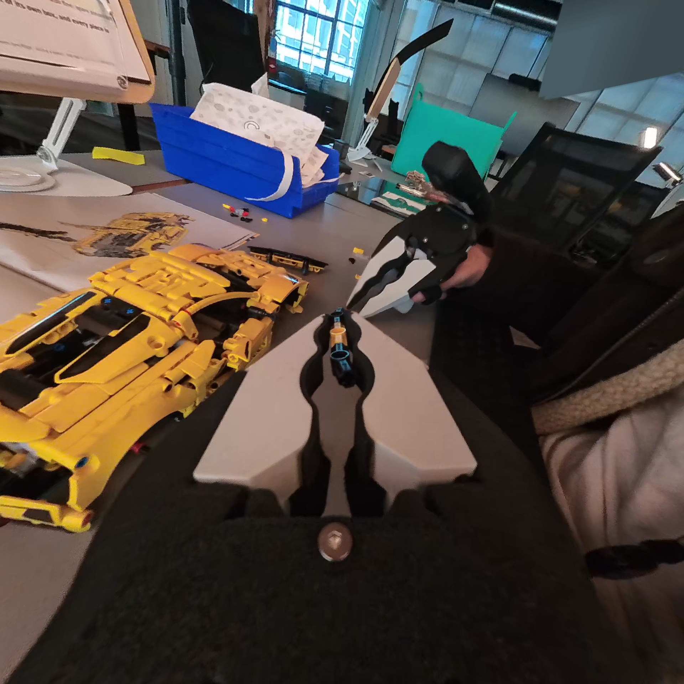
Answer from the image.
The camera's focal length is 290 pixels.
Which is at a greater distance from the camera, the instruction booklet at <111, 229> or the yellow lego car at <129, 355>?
the instruction booklet
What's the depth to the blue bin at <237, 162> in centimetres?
49.2 centimetres
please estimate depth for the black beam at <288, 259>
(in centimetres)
37.5 centimetres
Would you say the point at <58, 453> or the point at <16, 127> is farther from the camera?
the point at <16, 127>
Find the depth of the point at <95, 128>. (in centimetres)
268.1 centimetres
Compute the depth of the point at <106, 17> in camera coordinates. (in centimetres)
34.1 centimetres
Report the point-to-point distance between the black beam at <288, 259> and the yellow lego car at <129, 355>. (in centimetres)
25.0 centimetres
